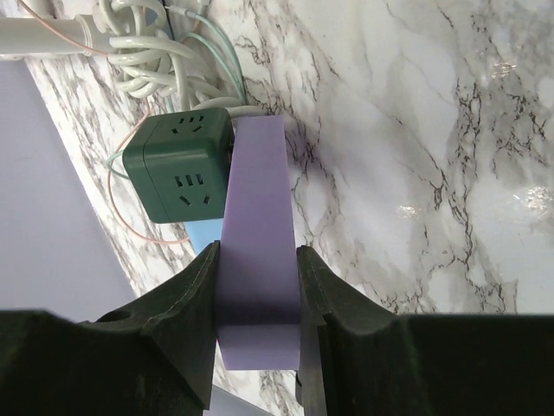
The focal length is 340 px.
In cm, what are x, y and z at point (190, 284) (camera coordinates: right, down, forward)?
(-2.6, 2.1, 9.8)

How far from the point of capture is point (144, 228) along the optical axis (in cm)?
50.1

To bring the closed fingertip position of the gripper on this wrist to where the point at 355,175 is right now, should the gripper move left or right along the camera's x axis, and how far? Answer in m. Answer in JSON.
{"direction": "right", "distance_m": 0.058}

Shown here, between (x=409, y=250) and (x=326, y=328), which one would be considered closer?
(x=326, y=328)

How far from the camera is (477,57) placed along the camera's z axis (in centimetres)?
16.0

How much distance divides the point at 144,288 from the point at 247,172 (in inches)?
19.86

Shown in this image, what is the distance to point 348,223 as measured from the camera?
0.248 m

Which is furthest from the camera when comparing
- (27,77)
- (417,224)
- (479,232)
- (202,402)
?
(27,77)

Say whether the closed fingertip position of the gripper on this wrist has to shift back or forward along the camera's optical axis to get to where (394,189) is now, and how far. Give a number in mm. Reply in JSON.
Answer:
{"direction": "forward", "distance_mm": 65}

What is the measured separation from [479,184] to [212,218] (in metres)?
0.156

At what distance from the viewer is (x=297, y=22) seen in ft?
0.702

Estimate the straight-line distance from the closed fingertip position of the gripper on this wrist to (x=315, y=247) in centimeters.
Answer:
13.6

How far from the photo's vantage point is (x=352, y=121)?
0.706ft

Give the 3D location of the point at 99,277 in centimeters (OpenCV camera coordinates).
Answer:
(-34.1, 12.4, 63.7)

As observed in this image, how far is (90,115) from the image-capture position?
1.558 ft

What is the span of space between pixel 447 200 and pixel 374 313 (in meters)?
0.143

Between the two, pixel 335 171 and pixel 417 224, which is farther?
pixel 335 171

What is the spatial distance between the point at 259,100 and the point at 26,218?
52.5 centimetres

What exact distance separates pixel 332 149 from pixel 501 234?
11.2 centimetres

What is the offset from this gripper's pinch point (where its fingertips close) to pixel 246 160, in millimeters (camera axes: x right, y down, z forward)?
(-12, -46, 35)

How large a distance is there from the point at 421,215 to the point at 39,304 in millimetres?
631

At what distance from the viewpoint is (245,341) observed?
4.83 inches

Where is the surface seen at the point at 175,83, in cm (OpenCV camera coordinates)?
(-7.8, -9.6, 25.2)

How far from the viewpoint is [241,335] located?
0.393 feet

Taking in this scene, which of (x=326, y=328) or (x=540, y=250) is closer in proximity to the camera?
(x=326, y=328)

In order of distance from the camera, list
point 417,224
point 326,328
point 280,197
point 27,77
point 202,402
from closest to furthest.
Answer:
point 326,328, point 202,402, point 280,197, point 417,224, point 27,77

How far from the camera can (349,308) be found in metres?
0.080
